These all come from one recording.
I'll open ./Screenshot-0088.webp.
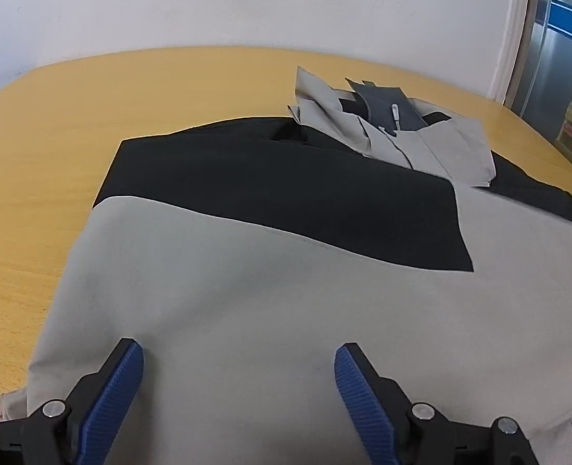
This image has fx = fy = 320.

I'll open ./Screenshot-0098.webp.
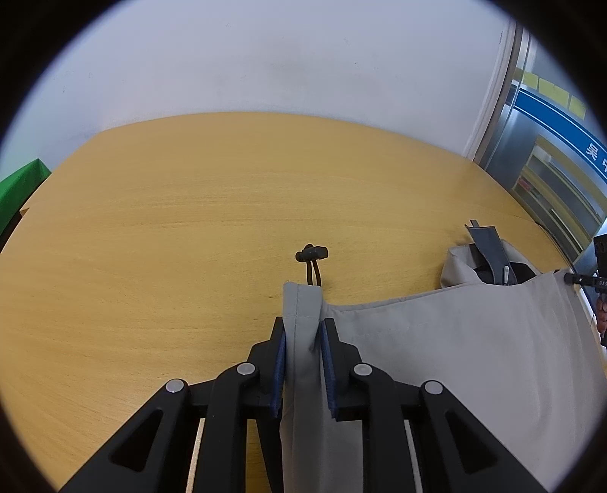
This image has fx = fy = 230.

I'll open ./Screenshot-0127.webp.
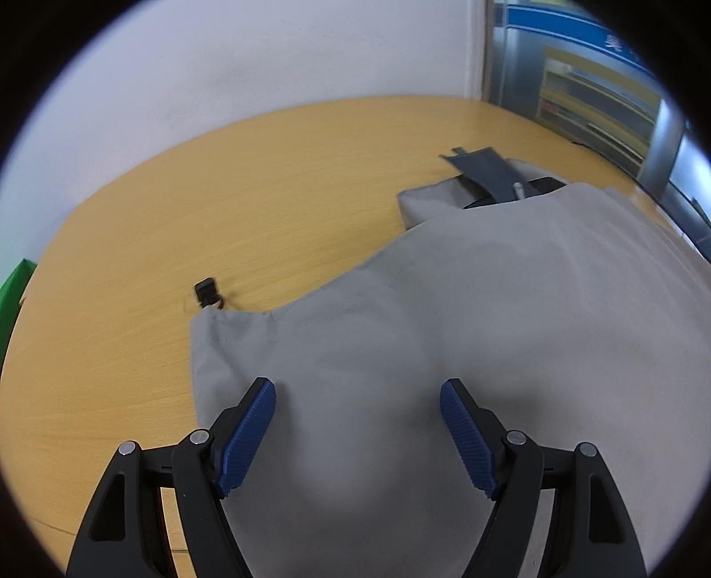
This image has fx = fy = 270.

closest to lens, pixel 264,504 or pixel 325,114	pixel 264,504
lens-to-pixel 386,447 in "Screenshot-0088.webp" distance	6 cm
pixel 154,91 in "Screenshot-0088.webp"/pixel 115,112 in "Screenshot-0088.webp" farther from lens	pixel 154,91 in "Screenshot-0088.webp"
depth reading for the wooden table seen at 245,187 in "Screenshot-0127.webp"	27 cm
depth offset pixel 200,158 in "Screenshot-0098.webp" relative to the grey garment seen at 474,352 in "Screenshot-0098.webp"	16 cm
